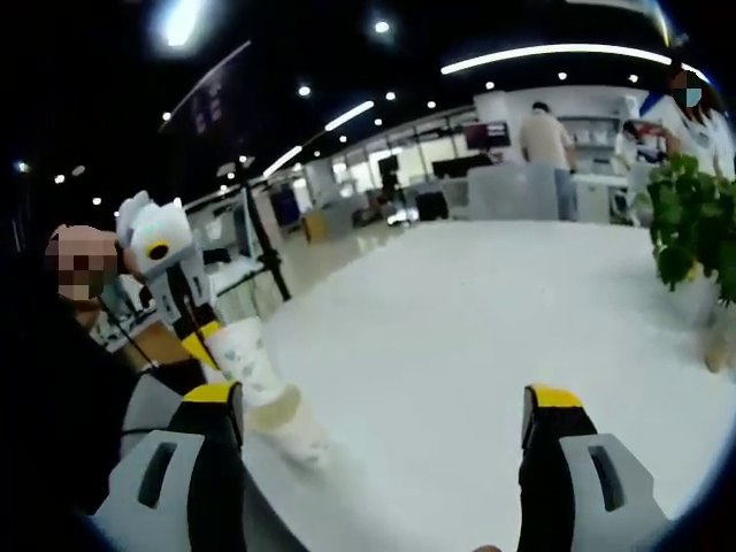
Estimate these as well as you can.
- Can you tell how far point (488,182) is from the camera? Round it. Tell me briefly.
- The range from the camera to point (488,182) is 40 inches.
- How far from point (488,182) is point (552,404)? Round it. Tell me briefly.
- Taking depth into account, point (552,404) and point (488,182) are 45 inches apart.
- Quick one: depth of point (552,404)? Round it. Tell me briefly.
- Relative to the camera, point (552,404) sits at a depth of 3 inches.
